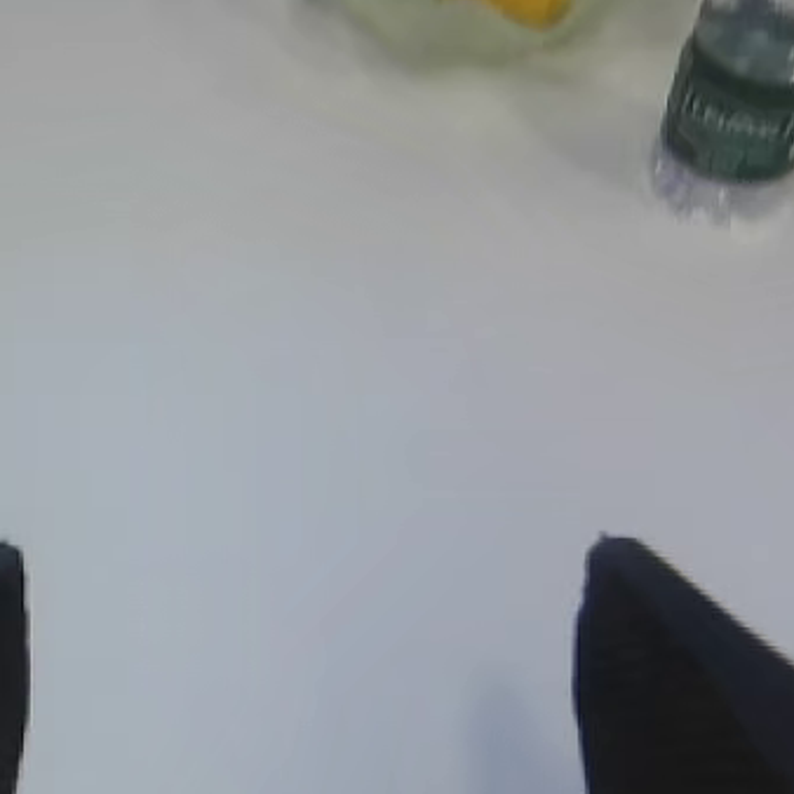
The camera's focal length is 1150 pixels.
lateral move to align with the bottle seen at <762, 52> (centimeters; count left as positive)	-18
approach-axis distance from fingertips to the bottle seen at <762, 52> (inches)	14
